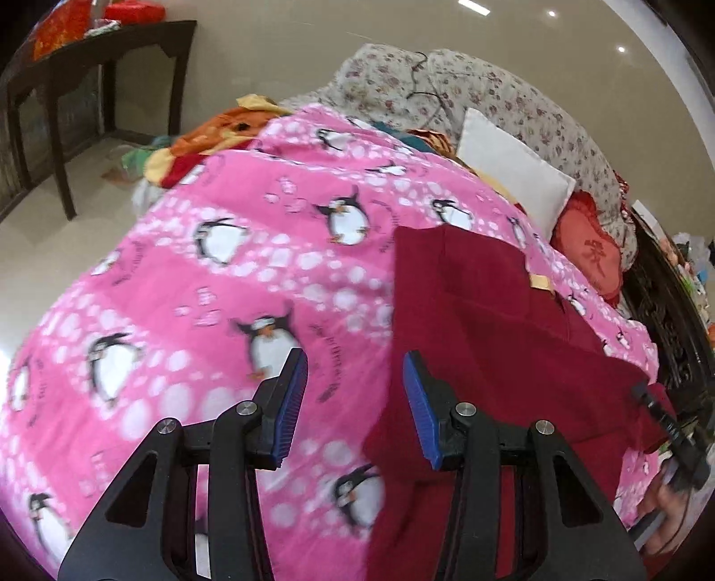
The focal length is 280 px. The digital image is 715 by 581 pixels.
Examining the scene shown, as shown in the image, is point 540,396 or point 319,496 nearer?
point 319,496

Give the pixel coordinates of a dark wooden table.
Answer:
(89, 56)

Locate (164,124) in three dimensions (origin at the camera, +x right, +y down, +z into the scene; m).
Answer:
(-1.113, -0.989, 1.109)

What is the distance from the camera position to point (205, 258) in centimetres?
20.7

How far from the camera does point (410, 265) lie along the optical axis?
200mm

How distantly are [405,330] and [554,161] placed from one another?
0.883 meters

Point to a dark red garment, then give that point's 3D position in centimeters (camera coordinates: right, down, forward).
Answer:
(501, 340), at (11.5, 3.7, 19.0)

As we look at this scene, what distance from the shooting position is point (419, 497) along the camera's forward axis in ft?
0.432

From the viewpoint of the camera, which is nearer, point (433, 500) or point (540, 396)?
point (433, 500)

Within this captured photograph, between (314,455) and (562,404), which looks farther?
(562,404)

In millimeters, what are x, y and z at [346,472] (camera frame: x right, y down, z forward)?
(-4, 108, 139)

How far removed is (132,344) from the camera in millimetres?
134

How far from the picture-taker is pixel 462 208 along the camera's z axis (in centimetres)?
27.9

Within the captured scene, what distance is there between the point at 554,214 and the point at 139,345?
93.6cm

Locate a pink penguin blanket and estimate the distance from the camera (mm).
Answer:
[215, 286], 179 mm

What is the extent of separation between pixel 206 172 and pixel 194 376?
216mm

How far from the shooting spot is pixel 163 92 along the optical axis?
0.952 meters

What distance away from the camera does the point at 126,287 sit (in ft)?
0.532

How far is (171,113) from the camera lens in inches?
41.26

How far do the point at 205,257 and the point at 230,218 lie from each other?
0.148ft
